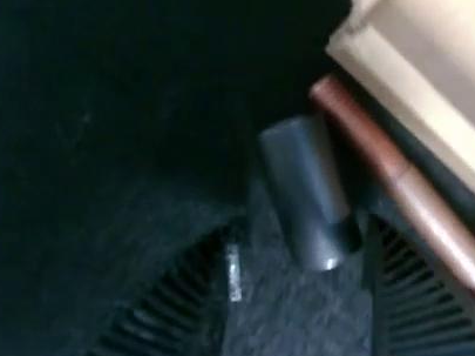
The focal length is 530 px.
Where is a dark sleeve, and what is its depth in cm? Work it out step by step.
Position in the image: (307, 193)
Endpoints: (286, 118), (332, 268)
Size in the image = √((332 - 286)² + (268 - 118)²) = 157 px
Actual size ≈ 3.6 cm
Depth = focal length · actual size / size in the image = 530 · 3.6 / 157 = 12.2 cm
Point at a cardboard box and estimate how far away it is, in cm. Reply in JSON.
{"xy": [436, 119], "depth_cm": 10.5}
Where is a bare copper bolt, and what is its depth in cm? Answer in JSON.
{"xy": [419, 207], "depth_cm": 13.0}
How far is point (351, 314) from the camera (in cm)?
14.3
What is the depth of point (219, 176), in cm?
13.6
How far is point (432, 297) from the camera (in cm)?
10.0
